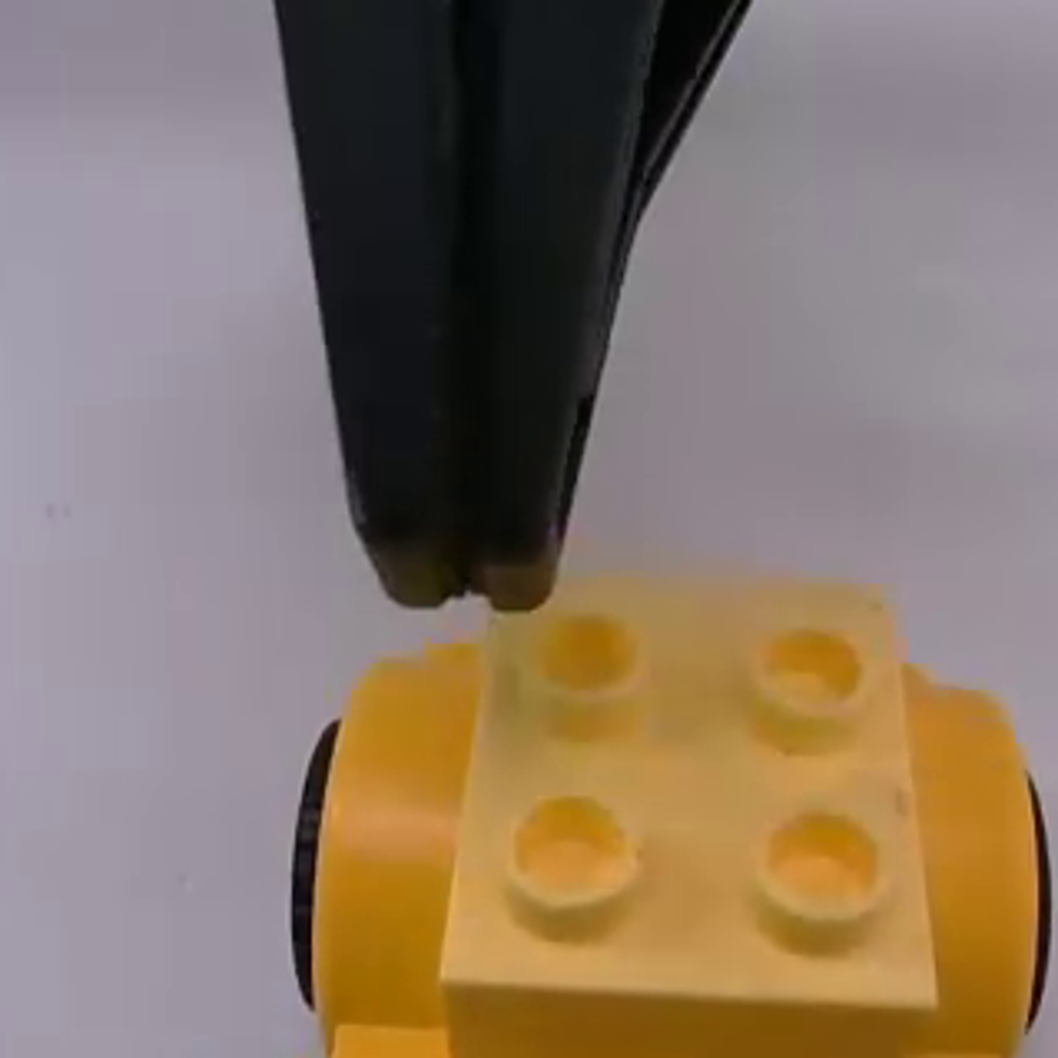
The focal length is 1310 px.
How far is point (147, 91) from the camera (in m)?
0.239
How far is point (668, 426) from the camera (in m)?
0.179
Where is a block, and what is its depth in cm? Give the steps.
Position in the image: (691, 913)
Edges: (459, 849), (920, 849)
Apparent size = 920 - 459 = 461 px
True size ≈ 3.1 cm
Depth = focal length * true size / apparent size = 1310 * 3.1 / 461 = 8.8 cm
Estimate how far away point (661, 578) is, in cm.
10.0
